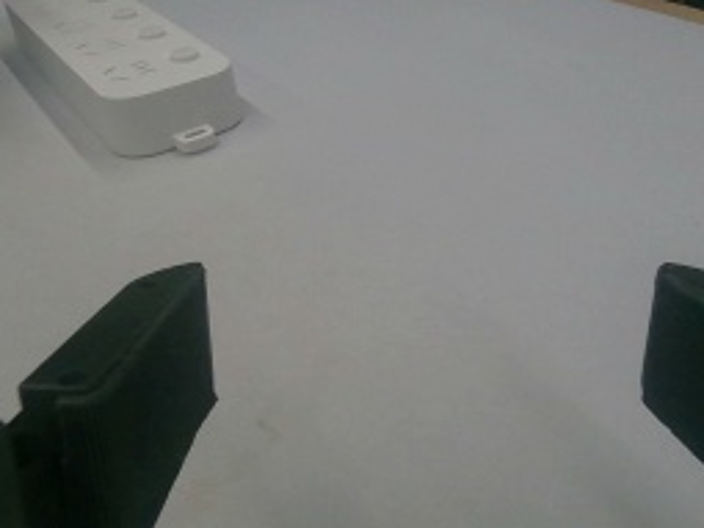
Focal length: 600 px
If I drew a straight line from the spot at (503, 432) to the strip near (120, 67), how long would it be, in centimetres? roughly 24.7 centimeters
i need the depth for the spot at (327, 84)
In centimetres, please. roughly 35.3 centimeters
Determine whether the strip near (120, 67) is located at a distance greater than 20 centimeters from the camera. yes
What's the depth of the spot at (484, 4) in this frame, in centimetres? roughly 46.8 centimeters
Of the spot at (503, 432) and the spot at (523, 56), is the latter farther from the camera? yes
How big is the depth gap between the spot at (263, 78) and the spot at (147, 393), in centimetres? roughly 28.3 centimeters
